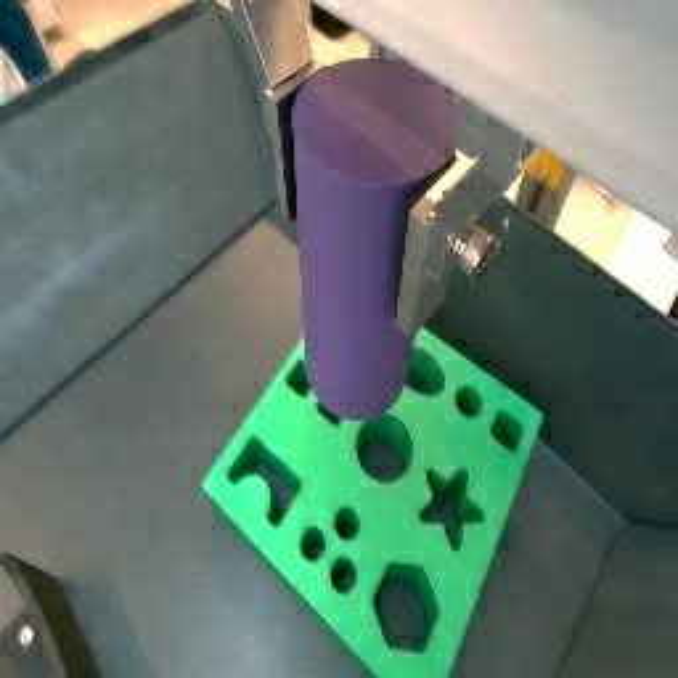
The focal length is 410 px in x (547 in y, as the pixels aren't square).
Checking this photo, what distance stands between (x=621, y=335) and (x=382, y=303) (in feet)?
0.94

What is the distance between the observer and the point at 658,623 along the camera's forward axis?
0.32 metres

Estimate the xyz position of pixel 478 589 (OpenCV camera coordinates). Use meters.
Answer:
(0.116, 0.149, 0.326)

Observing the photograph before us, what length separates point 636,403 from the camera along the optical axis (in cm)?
34.4

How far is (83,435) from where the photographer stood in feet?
1.45

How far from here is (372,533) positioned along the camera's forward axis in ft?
1.14

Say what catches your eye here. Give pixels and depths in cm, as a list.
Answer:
- green board (398, 544): 34.2 cm

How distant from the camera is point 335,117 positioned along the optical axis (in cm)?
12.7

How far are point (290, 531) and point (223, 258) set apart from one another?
31.0 cm

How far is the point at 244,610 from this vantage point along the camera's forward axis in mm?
366

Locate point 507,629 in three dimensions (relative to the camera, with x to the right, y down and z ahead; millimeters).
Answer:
(154, 190, 358)

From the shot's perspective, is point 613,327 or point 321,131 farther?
point 613,327

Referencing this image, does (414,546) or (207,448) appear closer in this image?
(414,546)

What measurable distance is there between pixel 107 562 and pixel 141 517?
40 mm

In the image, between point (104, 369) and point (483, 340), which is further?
point (104, 369)

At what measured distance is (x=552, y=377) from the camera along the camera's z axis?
0.39 meters

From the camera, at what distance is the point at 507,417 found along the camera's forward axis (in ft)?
1.30

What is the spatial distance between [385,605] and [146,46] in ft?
1.77
